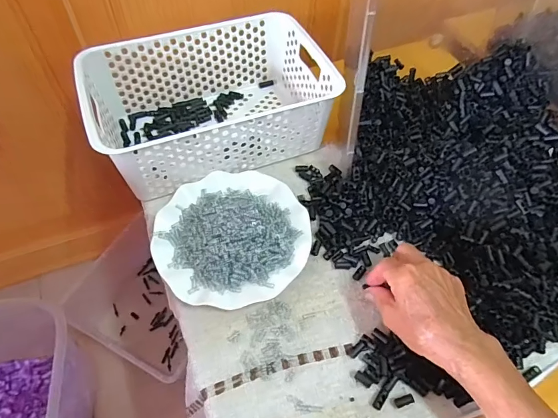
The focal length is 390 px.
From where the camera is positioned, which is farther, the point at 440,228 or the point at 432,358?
the point at 440,228

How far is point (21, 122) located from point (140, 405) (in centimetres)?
60.4

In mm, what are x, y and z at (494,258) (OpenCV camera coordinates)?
(244, 56, 441)

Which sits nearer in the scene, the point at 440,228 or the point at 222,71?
the point at 440,228

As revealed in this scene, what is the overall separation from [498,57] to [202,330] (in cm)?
53.1

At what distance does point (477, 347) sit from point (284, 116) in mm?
319

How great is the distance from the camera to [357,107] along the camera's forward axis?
16.87 inches

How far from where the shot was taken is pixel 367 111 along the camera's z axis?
507 mm

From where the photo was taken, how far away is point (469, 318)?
358mm

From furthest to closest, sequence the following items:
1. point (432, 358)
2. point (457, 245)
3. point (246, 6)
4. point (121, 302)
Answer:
point (121, 302) → point (246, 6) → point (457, 245) → point (432, 358)

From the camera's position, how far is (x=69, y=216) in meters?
0.82

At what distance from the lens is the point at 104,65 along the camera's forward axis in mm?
530

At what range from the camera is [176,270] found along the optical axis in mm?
441

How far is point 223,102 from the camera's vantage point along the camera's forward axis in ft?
2.04

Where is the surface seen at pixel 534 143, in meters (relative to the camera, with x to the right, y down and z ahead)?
(0.323, -0.083, 0.493)

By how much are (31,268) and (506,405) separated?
103.9 cm

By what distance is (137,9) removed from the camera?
57.6 centimetres

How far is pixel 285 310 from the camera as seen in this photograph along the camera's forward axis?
1.420 ft

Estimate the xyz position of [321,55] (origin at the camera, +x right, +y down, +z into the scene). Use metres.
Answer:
(0.055, -0.203, 0.514)

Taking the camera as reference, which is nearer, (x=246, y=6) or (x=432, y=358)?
(x=432, y=358)

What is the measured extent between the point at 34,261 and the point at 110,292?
23.2 cm

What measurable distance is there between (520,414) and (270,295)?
0.24 m

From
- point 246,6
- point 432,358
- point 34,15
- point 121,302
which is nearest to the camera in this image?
point 432,358
